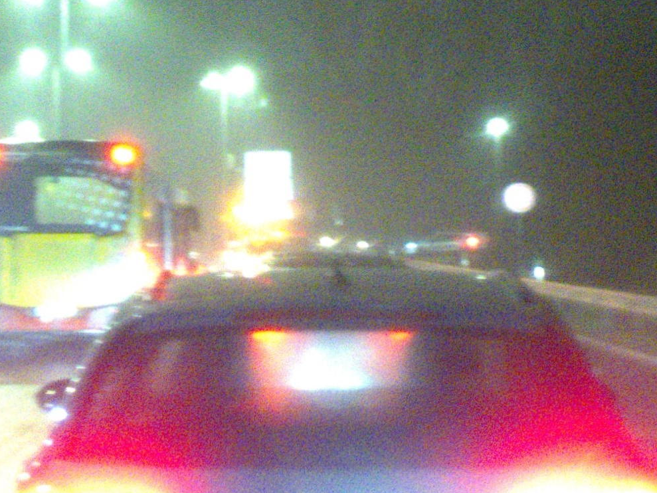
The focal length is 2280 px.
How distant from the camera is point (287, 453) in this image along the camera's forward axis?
5084 mm

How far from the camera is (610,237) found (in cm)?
7244

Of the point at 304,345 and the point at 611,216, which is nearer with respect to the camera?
the point at 304,345

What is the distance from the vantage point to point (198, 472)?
203 inches

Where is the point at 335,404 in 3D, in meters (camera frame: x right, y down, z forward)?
(0.02, 0.36, 5.15)

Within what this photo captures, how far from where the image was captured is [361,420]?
5.19 metres

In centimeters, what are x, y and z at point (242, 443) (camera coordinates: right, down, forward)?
(-19, 44, 512)

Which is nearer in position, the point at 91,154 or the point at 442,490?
the point at 442,490

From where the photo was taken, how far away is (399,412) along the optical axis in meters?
5.22

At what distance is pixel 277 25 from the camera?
5.12 m

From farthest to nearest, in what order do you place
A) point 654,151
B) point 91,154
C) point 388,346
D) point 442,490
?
point 654,151
point 91,154
point 388,346
point 442,490

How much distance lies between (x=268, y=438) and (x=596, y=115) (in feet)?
231

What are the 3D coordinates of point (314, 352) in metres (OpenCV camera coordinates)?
(-0.03, 0.25, 5.33)

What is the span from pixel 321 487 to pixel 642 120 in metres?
54.8

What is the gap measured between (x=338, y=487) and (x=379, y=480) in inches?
5.1

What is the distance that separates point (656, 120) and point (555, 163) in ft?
9.69

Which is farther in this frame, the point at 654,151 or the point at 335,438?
the point at 654,151

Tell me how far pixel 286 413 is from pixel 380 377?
0.78ft

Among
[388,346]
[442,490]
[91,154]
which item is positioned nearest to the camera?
[442,490]

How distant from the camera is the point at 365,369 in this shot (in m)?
5.23

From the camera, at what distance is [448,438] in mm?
5134

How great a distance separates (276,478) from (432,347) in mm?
530

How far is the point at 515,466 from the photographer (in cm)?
512
